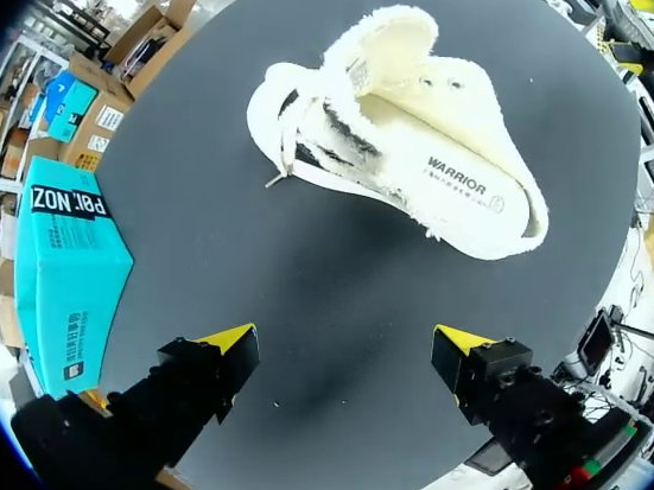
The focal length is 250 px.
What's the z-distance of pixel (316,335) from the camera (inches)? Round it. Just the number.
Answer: 8
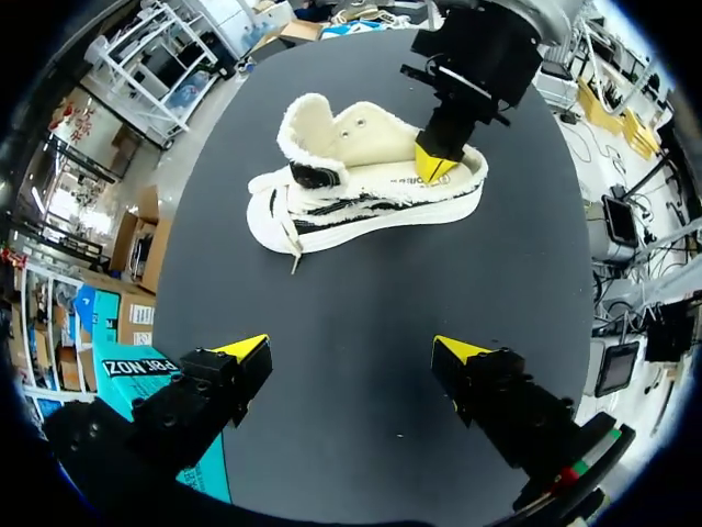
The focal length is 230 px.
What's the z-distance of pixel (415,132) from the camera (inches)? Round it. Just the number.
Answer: 8
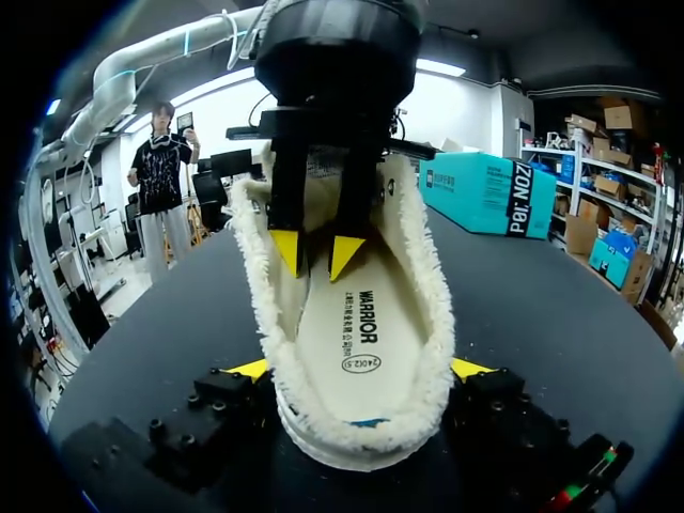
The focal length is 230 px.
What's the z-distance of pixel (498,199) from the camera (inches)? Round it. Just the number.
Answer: 13
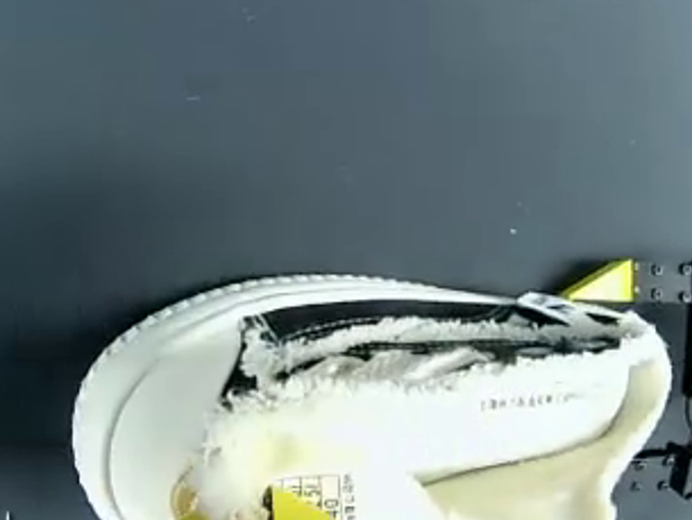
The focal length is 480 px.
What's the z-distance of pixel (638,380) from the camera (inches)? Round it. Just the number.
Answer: 8
